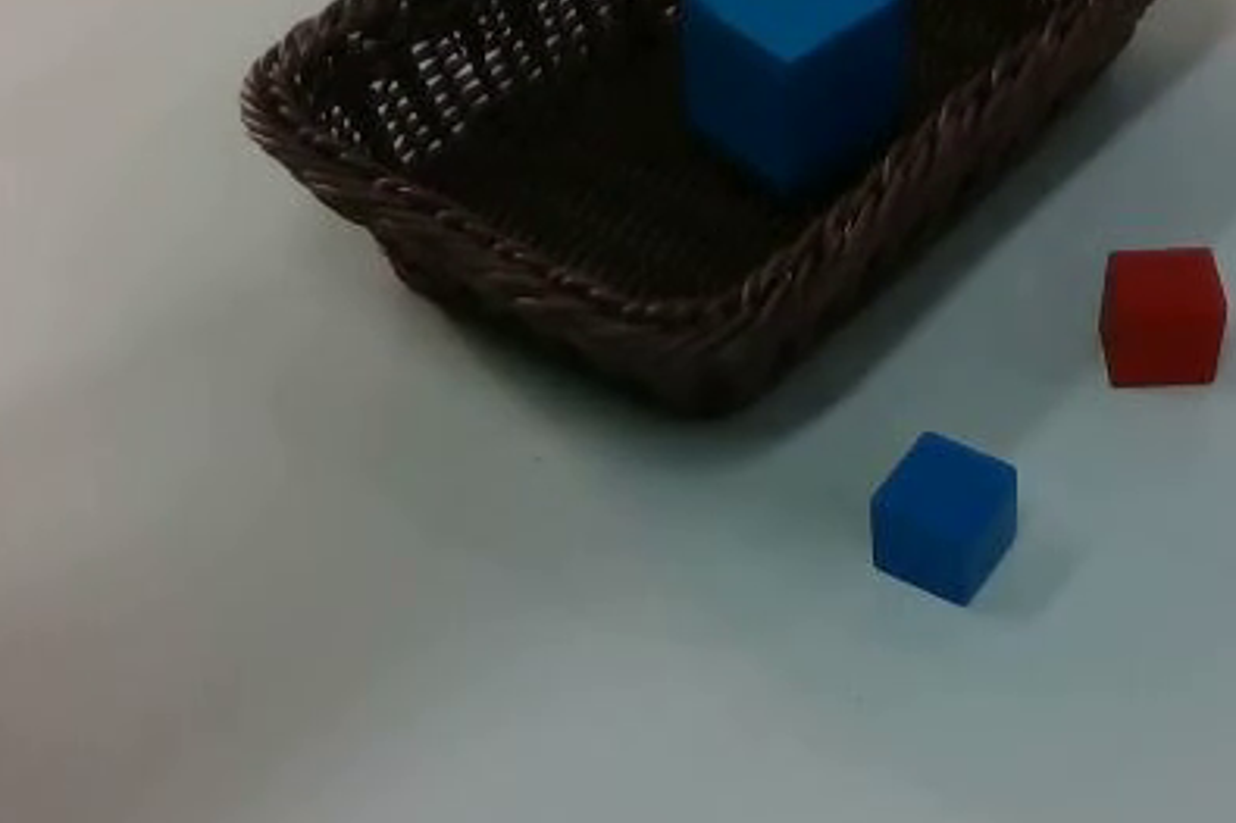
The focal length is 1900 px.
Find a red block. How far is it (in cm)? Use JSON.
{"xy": [1159, 320], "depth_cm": 53.6}
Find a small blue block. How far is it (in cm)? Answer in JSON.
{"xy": [940, 521], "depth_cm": 48.5}
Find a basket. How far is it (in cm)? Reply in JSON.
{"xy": [533, 286], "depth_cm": 50.0}
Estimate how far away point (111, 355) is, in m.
0.58
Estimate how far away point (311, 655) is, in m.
0.50
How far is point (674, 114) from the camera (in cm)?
63.2
